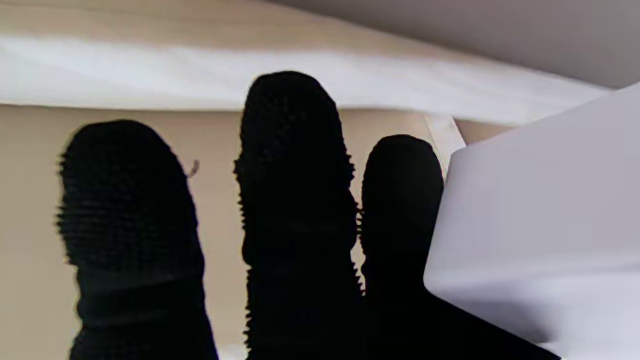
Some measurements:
What's the depth of point (552,25) in this frame? 44.6 cm.
What's the depth of point (83,38) in this frame? 40.0 cm.
What's the depth of point (617,136) in this frame? 7.0 cm.
What's the depth of point (202,45) in this frame? 42.5 cm.
What's the depth of point (398,16) in this frame? 45.2 cm.
What's the depth of point (225,340) in this frame? 38.3 cm.
For this image, determine the depth of point (401,4). 43.5 cm.
Compute the norm of the vector from point (202,45) to point (225,340). 22.6 cm.
